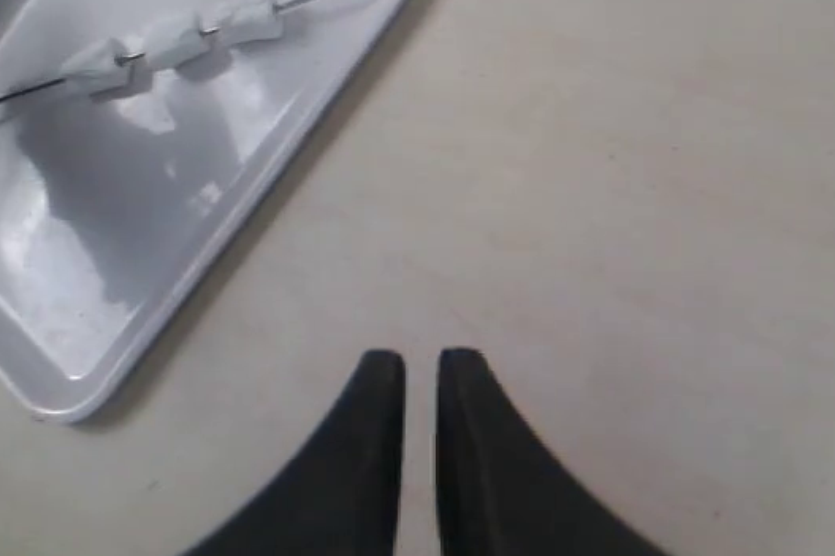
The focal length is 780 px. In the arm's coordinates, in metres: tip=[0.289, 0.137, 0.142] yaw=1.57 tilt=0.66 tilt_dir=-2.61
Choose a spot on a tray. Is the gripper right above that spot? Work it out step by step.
Tray: at (76, 214)
Where the gripper would land: (585, 383)
Gap right in the image: about -0.229 m
Gap up in the image: about 0.070 m
Image right, in the arm's axes = (cos(yaw), sin(yaw)) = (cos(1.57), sin(1.57)) = (0.001, 1.000)
Image up, in the arm's axes = (-sin(yaw), cos(yaw)) = (-1.000, 0.001)
Move = gap right * image right + gap up * image up = -0.229 * (0.001, 1.000) + 0.070 * (-1.000, 0.001) = (-0.070, -0.229) m
Target = tip + move = (0.289, 0.137) + (-0.070, -0.229) = (0.219, -0.092) m
Distance to move = sqrt((-0.070)^2 + (-0.229)^2) = 0.239 m
Lined up (within 0.02 m)? 0.239 >= 0.02, so no
